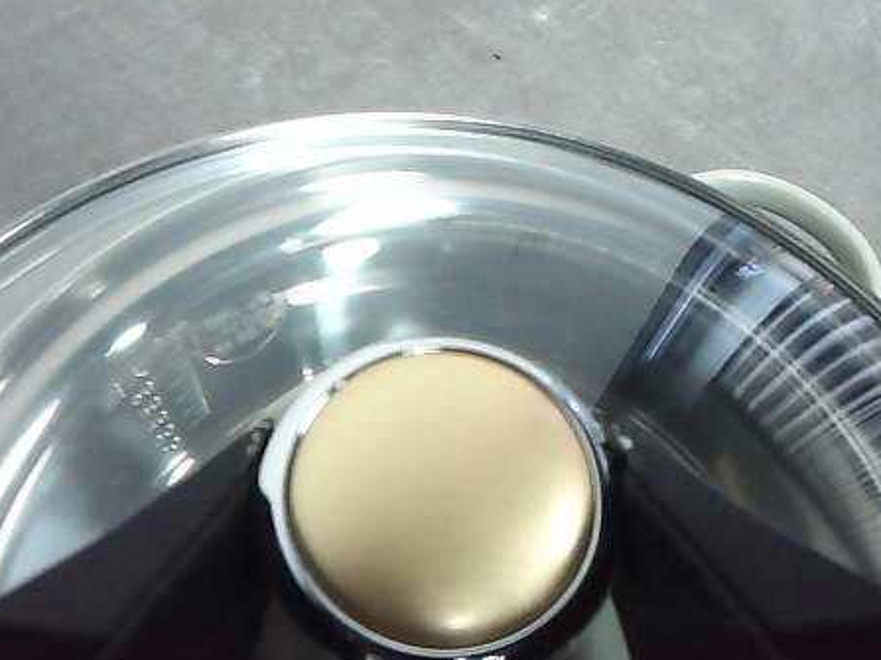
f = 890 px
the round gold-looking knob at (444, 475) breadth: 3 centimetres
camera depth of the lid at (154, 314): 18 centimetres
